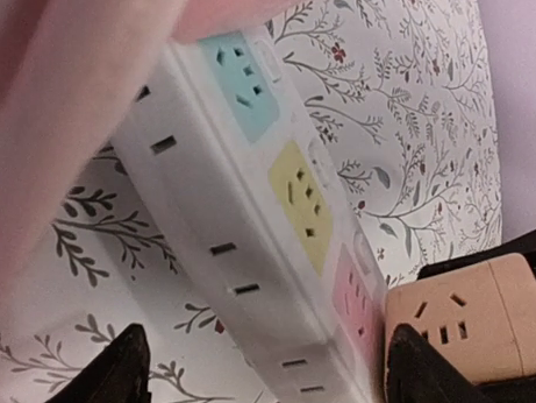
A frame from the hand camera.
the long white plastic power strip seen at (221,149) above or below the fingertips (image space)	above
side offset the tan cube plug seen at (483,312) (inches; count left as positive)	-3
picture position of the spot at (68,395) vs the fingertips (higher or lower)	lower
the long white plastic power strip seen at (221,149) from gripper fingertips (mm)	53
